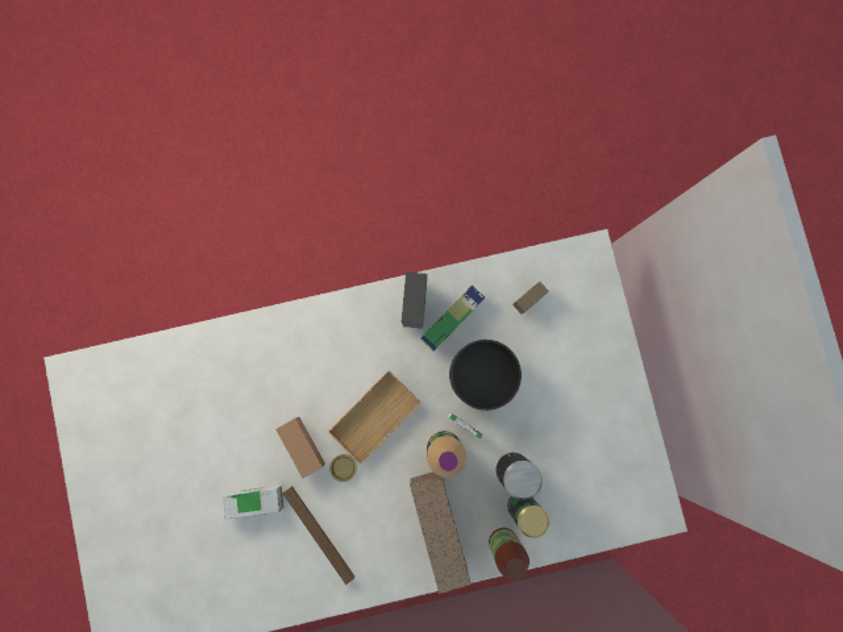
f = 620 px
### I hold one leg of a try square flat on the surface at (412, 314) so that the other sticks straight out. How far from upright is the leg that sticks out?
0°

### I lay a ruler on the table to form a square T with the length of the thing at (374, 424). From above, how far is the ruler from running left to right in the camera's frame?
45°

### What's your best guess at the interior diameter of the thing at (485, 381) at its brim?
11.9 cm

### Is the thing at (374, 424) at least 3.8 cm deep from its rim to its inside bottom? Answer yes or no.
no

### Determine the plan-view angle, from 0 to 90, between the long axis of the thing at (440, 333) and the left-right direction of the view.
46°

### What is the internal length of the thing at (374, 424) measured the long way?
15.6 cm

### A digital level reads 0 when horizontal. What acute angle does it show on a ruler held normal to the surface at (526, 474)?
90°

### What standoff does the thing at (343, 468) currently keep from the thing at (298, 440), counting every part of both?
0.9 cm

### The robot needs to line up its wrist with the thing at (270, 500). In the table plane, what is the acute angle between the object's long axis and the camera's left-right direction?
8°

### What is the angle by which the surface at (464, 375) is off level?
0°

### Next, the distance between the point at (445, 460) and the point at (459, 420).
15.1 cm

